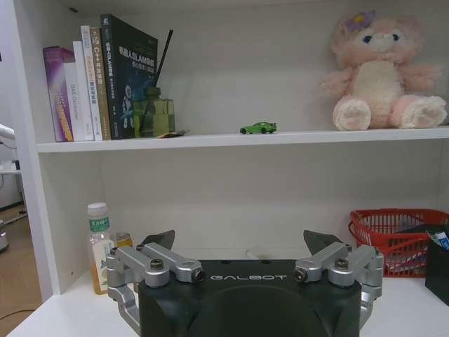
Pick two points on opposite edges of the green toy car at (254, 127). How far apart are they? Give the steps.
Physical span ≈ 8.1 cm
Edge pixels: (240, 128), (276, 127)
Span in the image = √((276 − 240)² + (128 − 127)²) = 36 px
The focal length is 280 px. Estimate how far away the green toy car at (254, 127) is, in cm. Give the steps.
Depth = focal length × physical span / span in the image = 280 × 8.1 / 36 = 63.0 cm
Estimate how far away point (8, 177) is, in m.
3.914
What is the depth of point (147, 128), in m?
0.662
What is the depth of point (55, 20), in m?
0.637
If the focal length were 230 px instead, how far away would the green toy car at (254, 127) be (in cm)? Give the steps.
Depth = focal length × physical span / span in the image = 230 × 8.1 / 36 = 51.8 cm
